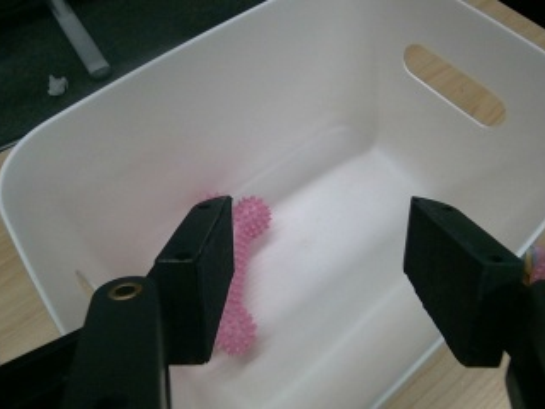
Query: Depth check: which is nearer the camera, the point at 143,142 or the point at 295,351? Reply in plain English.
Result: Going with the point at 143,142.
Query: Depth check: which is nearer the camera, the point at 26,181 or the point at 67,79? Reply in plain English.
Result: Going with the point at 26,181.
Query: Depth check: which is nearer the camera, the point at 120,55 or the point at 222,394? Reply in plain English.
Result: Going with the point at 222,394.
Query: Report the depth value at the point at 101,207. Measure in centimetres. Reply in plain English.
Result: 22.7 centimetres from the camera.
